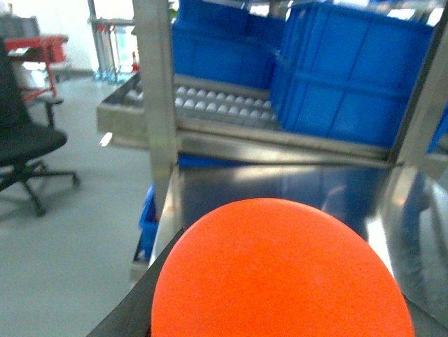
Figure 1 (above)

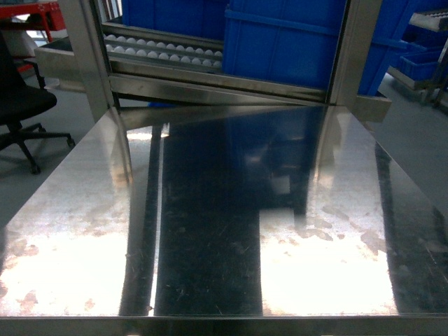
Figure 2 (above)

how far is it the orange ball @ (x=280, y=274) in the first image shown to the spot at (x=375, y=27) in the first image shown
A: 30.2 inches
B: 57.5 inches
A
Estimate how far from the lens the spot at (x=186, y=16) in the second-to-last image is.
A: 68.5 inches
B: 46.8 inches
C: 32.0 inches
B
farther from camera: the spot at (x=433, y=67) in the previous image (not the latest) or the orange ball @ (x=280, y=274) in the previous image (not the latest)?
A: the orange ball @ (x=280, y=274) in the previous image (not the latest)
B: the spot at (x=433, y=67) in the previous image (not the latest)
B
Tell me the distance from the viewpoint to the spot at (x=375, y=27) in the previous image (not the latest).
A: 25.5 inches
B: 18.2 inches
A
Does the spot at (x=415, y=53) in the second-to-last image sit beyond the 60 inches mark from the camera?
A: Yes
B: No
B
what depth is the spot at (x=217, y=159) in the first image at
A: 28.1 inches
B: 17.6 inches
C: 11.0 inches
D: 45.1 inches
A
